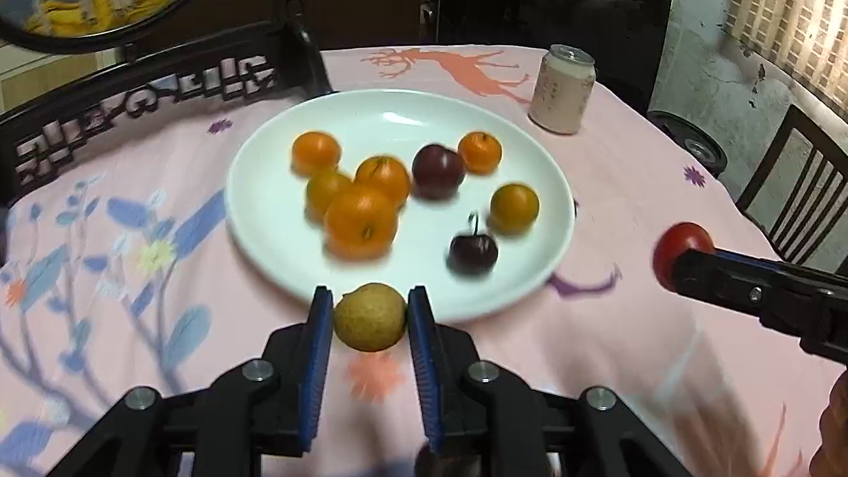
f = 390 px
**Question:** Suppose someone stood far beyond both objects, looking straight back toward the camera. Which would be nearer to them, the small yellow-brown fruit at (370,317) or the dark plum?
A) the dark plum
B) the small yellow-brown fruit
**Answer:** A

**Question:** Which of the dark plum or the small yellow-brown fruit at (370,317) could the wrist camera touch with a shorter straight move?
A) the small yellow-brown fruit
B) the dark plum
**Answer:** A

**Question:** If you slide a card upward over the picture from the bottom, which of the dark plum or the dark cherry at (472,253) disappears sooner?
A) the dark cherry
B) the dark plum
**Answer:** A

